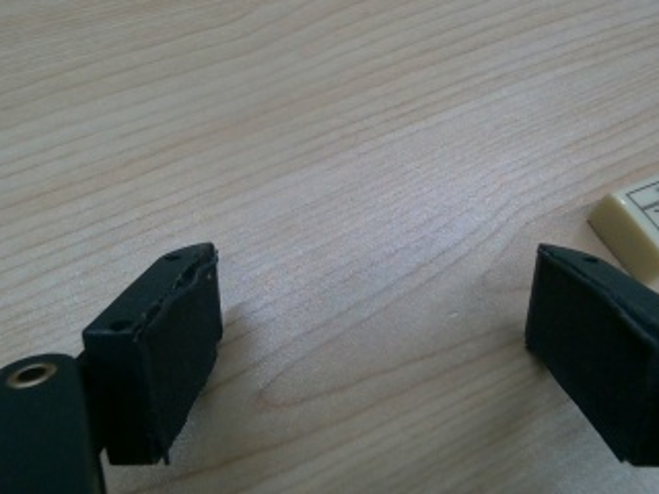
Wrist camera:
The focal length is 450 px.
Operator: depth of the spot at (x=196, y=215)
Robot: around 0.123 metres
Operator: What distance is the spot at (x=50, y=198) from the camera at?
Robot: around 0.126 metres
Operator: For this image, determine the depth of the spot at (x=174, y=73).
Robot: around 0.150 metres
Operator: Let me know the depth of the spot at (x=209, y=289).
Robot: around 0.085 metres
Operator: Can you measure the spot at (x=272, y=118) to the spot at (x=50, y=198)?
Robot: around 0.068 metres
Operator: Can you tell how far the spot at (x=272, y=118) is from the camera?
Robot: around 0.140 metres
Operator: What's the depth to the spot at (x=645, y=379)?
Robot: around 0.063 metres
